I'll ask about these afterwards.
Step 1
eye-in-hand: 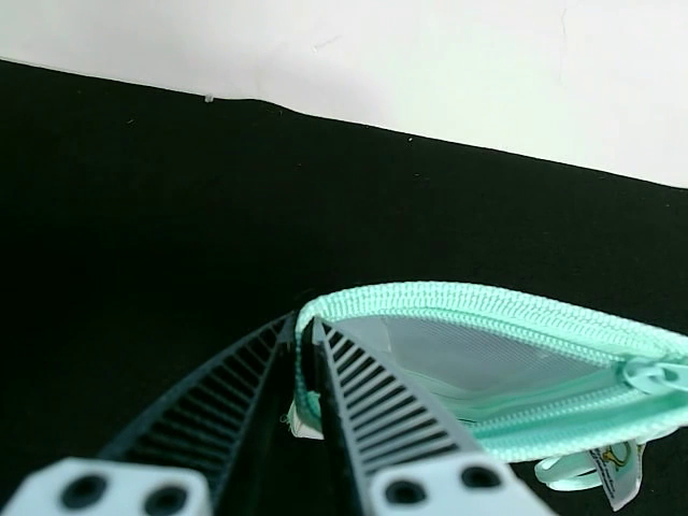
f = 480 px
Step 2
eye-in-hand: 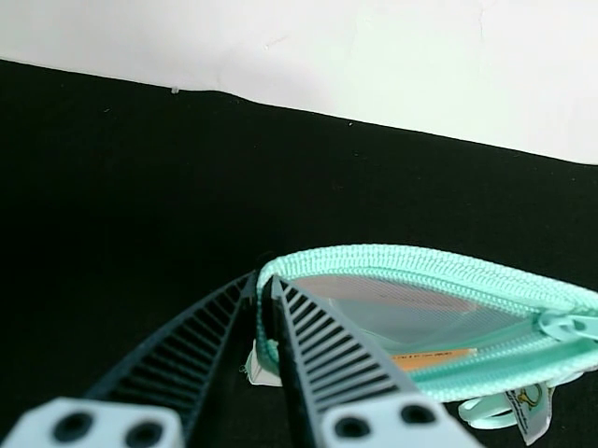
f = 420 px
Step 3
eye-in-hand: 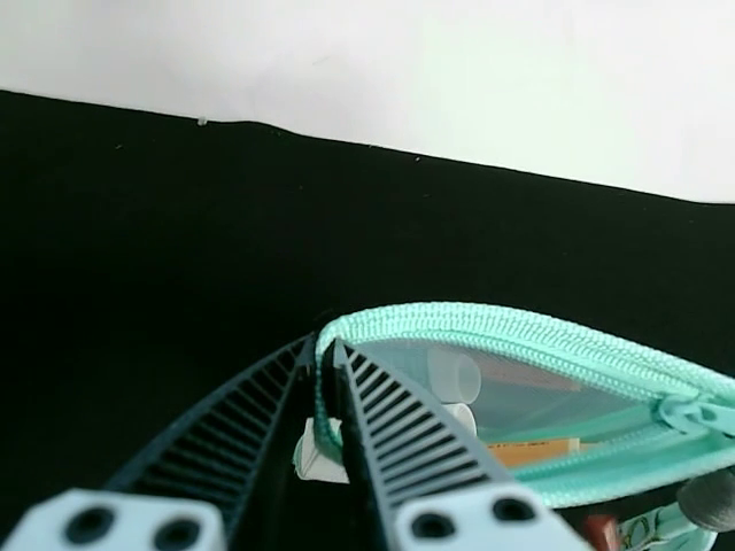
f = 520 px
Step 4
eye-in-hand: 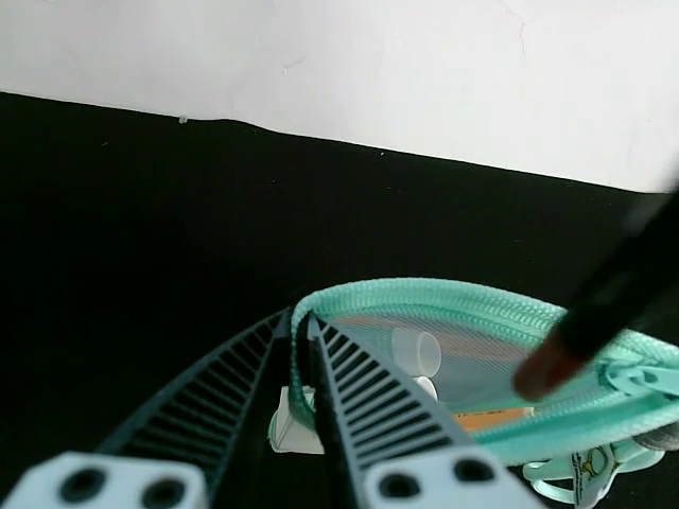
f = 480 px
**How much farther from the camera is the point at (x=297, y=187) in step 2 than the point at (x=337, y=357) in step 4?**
0.153 m

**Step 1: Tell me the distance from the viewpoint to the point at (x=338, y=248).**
0.276 m

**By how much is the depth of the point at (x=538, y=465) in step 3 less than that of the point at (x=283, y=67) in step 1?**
0.123 m

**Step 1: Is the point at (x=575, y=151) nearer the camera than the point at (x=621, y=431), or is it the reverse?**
The point at (x=621, y=431)

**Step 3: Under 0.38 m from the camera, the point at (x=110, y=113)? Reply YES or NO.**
YES

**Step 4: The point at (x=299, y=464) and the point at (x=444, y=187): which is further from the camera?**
The point at (x=444, y=187)

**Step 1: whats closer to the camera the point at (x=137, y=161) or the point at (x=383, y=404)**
The point at (x=383, y=404)

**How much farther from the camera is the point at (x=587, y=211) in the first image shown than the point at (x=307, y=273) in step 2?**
0.152 m

